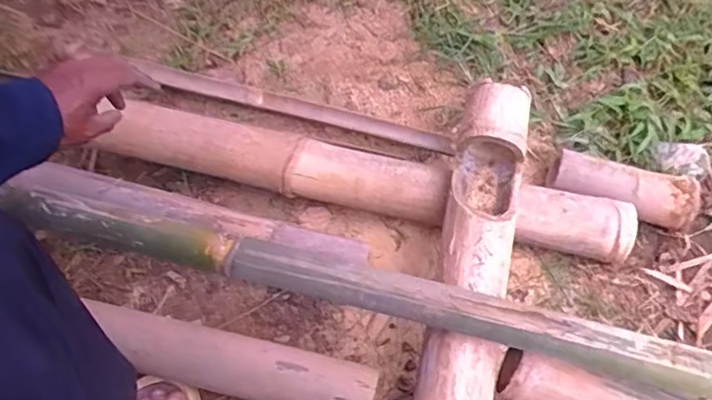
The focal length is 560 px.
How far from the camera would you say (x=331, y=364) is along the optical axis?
0.686 m

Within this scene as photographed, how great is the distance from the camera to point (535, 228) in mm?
794

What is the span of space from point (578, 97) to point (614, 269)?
318 mm

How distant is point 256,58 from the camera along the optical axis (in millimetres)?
983

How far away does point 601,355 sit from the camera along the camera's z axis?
23.63 inches

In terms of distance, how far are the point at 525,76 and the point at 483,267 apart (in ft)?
1.488

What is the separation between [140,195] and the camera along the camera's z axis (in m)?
0.793

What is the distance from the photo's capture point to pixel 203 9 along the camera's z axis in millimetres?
1044

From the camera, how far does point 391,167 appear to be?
804 mm

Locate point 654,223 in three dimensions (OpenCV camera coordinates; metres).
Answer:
(0.447, 0.035, 0.844)

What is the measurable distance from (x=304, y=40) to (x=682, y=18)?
2.267 ft

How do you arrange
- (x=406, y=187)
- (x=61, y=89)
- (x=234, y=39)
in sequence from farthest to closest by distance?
1. (x=234, y=39)
2. (x=406, y=187)
3. (x=61, y=89)

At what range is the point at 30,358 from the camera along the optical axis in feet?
1.414

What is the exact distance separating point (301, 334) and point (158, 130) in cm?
35.5

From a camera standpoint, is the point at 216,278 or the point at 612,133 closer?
the point at 216,278

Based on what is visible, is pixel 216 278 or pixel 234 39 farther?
pixel 234 39

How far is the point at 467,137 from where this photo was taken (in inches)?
29.67

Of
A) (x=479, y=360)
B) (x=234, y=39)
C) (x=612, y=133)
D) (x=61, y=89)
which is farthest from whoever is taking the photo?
(x=234, y=39)

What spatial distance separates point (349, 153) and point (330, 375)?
32.0cm

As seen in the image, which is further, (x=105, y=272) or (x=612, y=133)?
(x=612, y=133)

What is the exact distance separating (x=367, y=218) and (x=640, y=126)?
47.7 centimetres

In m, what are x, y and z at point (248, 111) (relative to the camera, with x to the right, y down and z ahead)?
(-0.178, -0.146, 0.933)

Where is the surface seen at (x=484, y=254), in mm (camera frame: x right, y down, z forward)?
(155, 65, 679)
